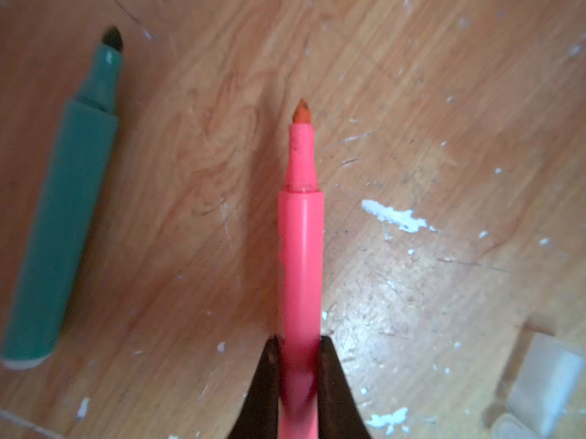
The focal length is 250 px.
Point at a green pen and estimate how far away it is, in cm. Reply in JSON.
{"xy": [61, 234], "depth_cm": 9.0}
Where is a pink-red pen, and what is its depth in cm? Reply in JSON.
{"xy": [300, 246], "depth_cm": 7.7}
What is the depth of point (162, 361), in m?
0.109
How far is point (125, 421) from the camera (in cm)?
11.3
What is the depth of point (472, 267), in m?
0.108
